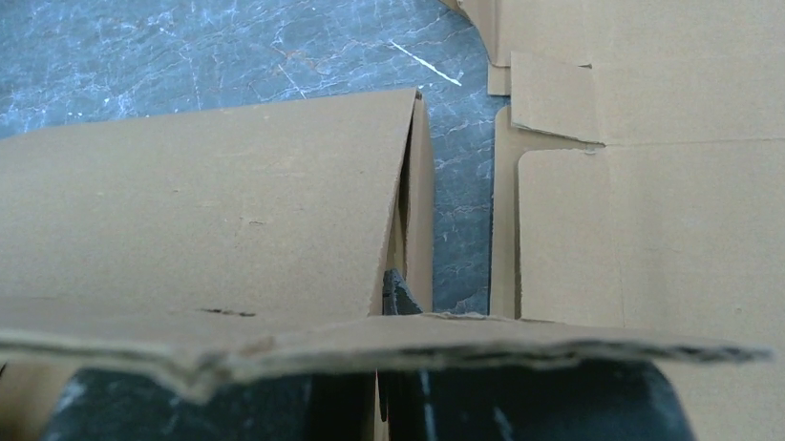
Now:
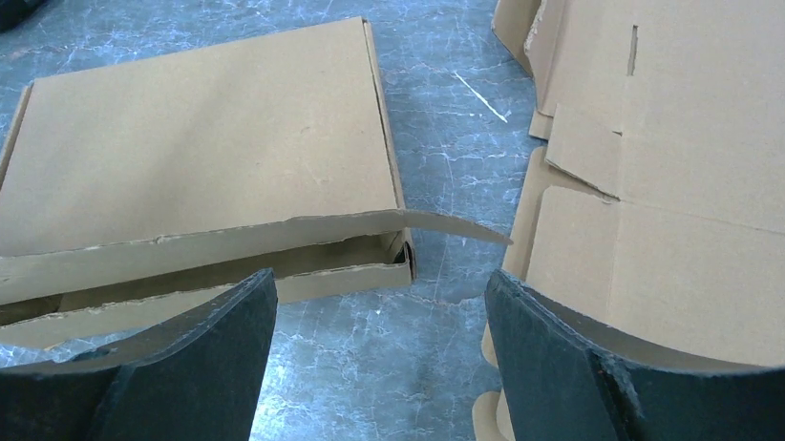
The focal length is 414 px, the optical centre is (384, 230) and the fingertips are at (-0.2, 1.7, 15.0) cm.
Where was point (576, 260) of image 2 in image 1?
[570, 229]
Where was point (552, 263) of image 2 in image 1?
[545, 241]
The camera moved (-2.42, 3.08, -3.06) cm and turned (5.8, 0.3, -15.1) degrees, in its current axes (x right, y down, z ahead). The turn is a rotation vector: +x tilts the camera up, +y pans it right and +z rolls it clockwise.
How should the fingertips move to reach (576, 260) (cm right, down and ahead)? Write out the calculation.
In image 1: (570, 229)
Lens distortion: small
Without the rotation = (570, 229) rotated by (-5.8, -0.3, 15.1) degrees = (558, 319)
Shift in y = 319 − 260 = 59 px
Pixels from centre = 319 − 230 = 89 px
Depth = (focal length × move down − pixels from centre × move ahead) ÷ shift = (414 × 3.08 − 89 × (-3.06)) ÷ 59 = (1275.12 − (-272.34)) ÷ 59 = 1547.46 ÷ 59 = 26.2 cm
Right of the camera = (x − centre x) × depth ÷ focal length = (576 − 384) × 26.2 ÷ 414 = 12.2 cm
Down from the camera = (y − centre y) × depth ÷ focal length = (260 − 230) × 26.2 ÷ 414 = 1.9 cm
Offset = (right, down, depth) − fingertips = (12.2, 1.9, 26.2) − (-0.2, 1.7, 15.0) = (12.4, 0.2, 11.2) cm
Would the fingertips close on that exact spot? no
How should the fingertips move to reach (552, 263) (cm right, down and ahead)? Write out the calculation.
In image 1: (545, 241)
Lens distortion: small
Without the rotation = (545, 241) rotated by (-5.8, -0.3, 15.1) degrees = (531, 325)
Shift in y = 325 − 263 = 62 px
Pixels from centre = 325 − 230 = 95 px
Depth = (focal length × move down − pixels from centre × move ahead) ÷ shift = (414 × 3.08 − 95 × (-3.06)) ÷ 62 = (1275.12 − (-290.7)) ÷ 62 = 1565.82 ÷ 62 = 25.3 cm
Right of the camera = (x − centre x) × depth ÷ focal length = (552 − 384) × 25.3 ÷ 414 = 10.3 cm
Down from the camera = (y − centre y) × depth ÷ focal length = (263 − 230) × 25.3 ÷ 414 = 2.0 cm
Offset = (right, down, depth) − fingertips = (10.3, 2.0, 25.3) − (-0.2, 1.7, 15.0) = (10.5, 0.3, 10.3) cm
Would the fingertips close on that exact spot? no
